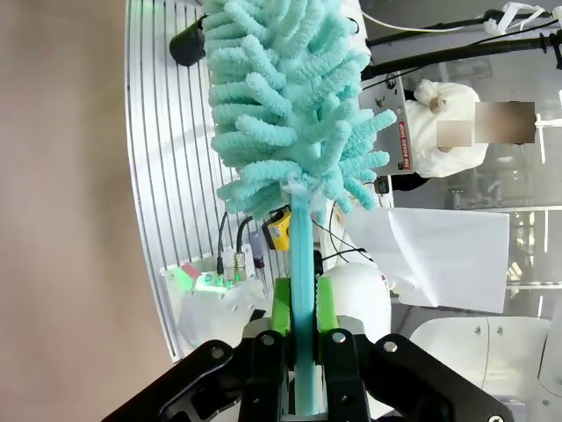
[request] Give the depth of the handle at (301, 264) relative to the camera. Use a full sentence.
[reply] Looking through the camera, the handle at (301, 264) is about 12.7 cm away.
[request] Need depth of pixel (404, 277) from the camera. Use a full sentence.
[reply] The distance between the camera and pixel (404, 277) comes out to 78.6 cm.
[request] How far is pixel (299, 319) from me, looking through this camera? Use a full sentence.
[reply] The estimated depth of pixel (299, 319) from the camera is 11.8 cm.
